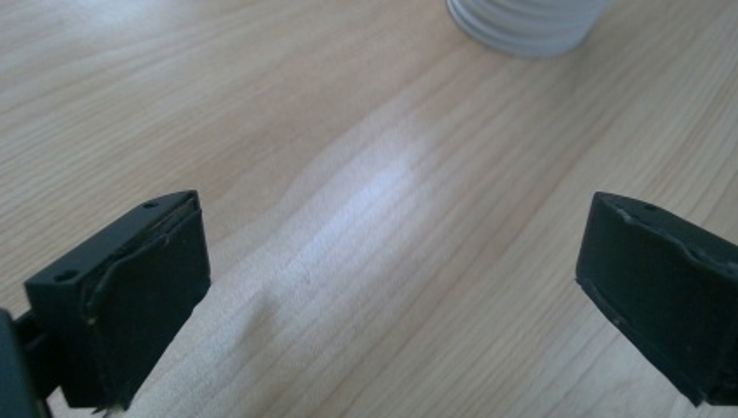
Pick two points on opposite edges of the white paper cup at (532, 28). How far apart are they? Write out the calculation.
Physical span: about 5.7 cm
Opposite edges: (463, 28), (590, 28)
Span in the image = 590 - 463 = 127 px
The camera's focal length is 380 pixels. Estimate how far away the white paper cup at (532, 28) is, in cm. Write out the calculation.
Distance = focal length * physical span / span in the image = 380 * 5.7 / 127 = 17.1 cm
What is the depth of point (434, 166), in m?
0.15
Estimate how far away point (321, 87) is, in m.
0.16
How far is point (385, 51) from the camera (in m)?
0.17
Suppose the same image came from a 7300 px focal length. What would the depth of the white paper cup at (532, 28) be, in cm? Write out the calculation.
Distance = focal length * physical span / span in the image = 7300 * 5.7 / 127 = 327.6 cm
